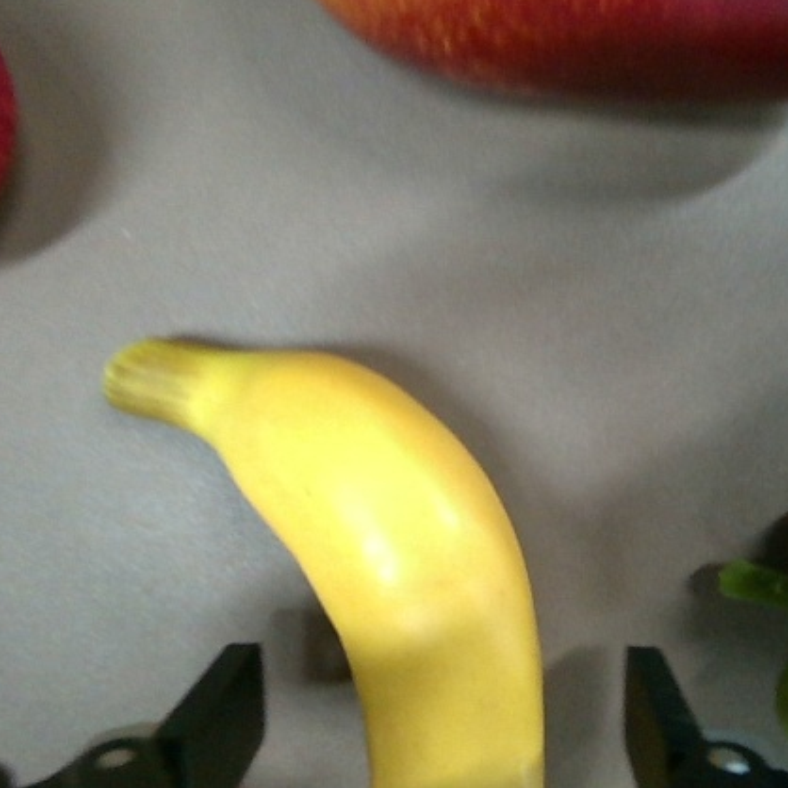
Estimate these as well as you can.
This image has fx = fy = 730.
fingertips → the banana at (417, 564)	0.053 meters
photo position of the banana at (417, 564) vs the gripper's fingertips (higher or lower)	higher
